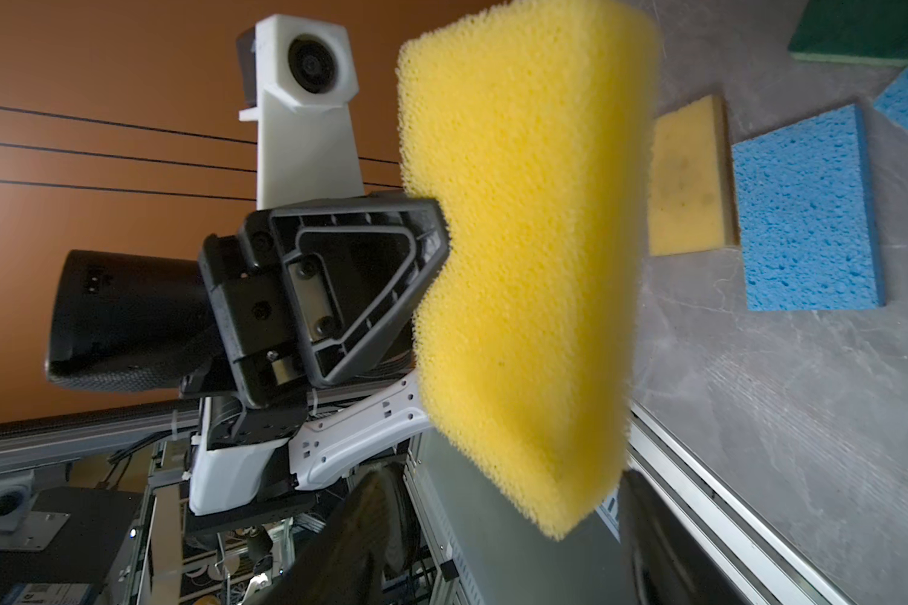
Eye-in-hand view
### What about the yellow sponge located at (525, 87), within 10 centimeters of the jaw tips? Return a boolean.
True

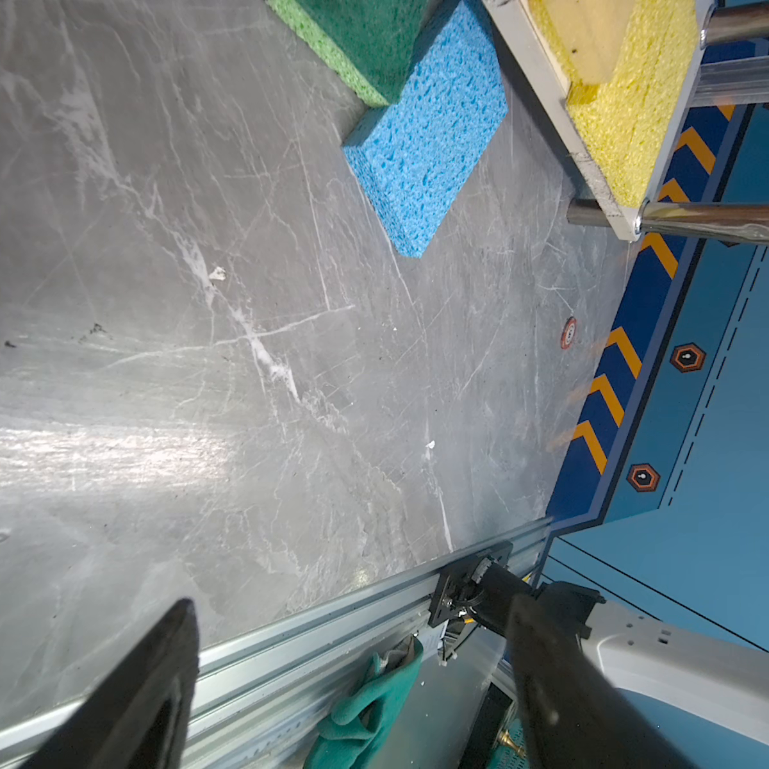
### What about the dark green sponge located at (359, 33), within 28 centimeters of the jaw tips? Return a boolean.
True

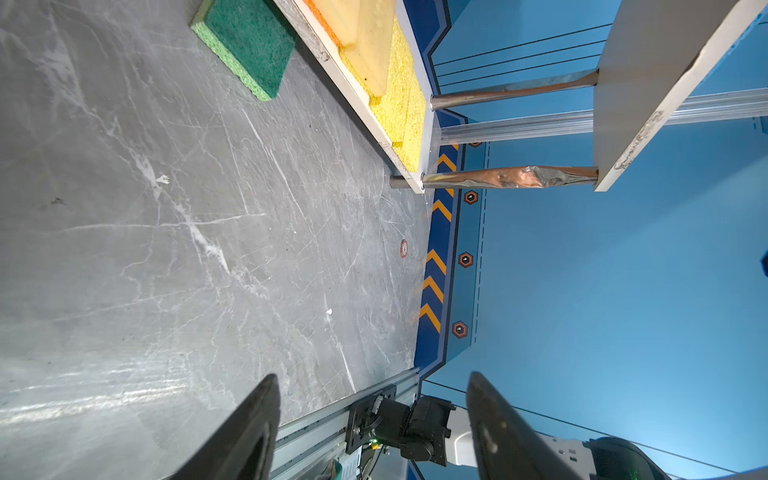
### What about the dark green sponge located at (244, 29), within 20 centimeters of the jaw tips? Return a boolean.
False

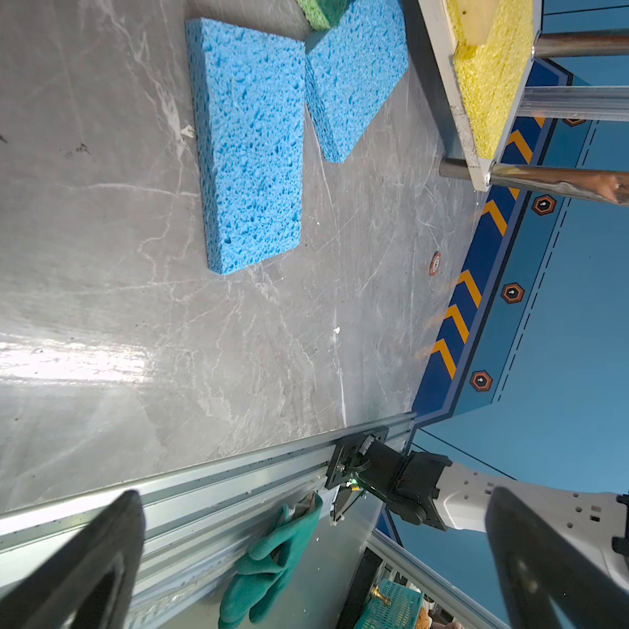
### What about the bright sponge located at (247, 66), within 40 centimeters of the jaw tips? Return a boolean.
True

